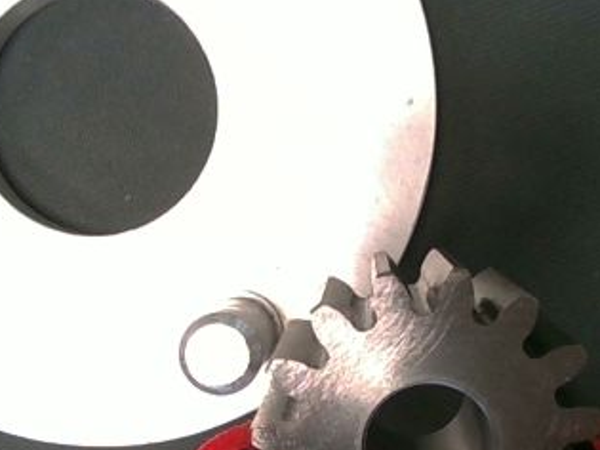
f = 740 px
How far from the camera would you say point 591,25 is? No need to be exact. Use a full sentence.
The z-distance from the camera to point 591,25 is 15cm.
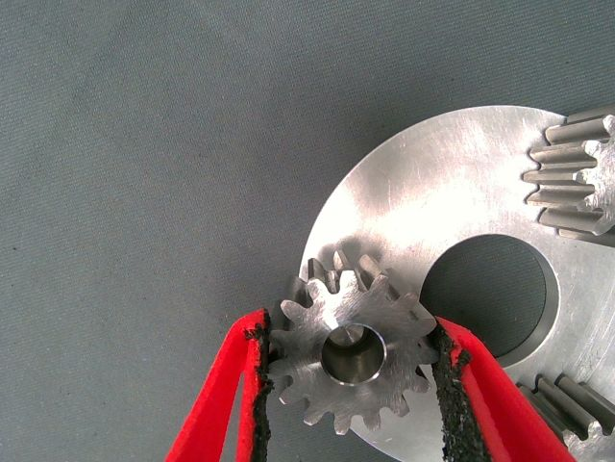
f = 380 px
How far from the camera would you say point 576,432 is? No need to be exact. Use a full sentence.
The z-distance from the camera to point 576,432 is 11cm.
